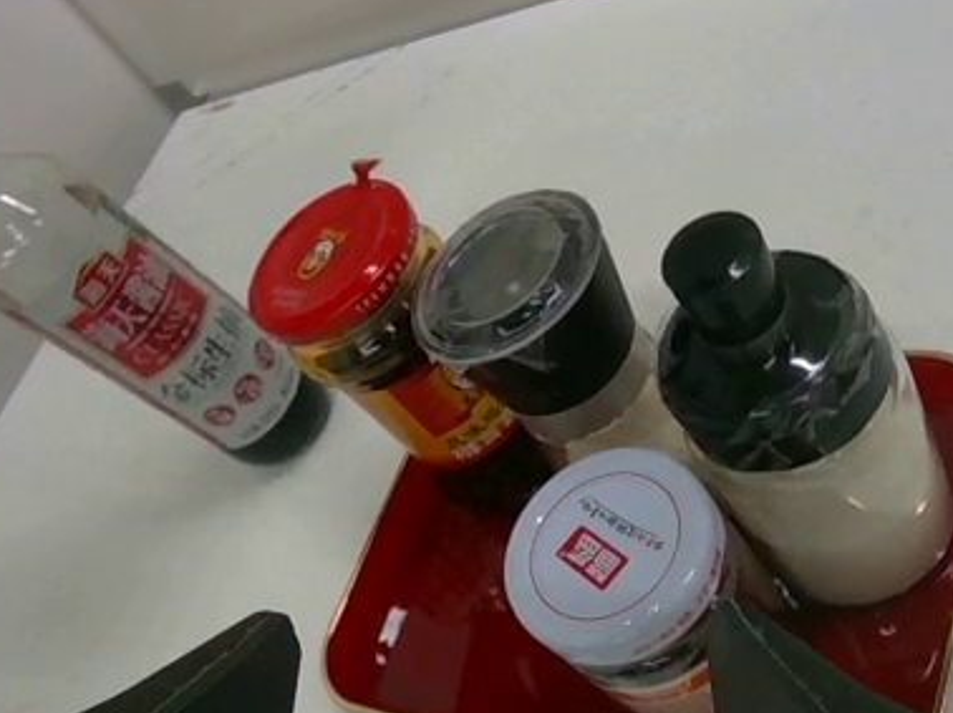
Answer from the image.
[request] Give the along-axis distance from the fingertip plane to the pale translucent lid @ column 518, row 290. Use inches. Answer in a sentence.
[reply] The forward offset of the pale translucent lid @ column 518, row 290 from the gripper's fingertips along the approach axis is 5.5 inches.
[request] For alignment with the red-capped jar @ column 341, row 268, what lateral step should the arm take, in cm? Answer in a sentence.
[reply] The left/right gap between the gripper fingers and the red-capped jar @ column 341, row 268 measures 5.5 centimetres to the left.
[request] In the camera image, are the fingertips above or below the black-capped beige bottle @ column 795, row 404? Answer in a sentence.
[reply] The fingertips appear below the black-capped beige bottle @ column 795, row 404 in the camera image.
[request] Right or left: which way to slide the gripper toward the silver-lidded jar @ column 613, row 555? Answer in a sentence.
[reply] Relative to my fingers, the silver-lidded jar @ column 613, row 555 is on my right.
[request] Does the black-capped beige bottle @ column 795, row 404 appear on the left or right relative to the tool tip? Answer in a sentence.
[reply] Relative to the gripper, the black-capped beige bottle @ column 795, row 404 is on the right.
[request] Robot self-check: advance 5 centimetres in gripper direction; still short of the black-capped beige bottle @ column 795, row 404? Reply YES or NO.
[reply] YES
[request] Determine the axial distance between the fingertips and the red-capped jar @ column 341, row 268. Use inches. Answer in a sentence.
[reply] The axial distance from the jaws to the red-capped jar @ column 341, row 268 is 7.1 inches.
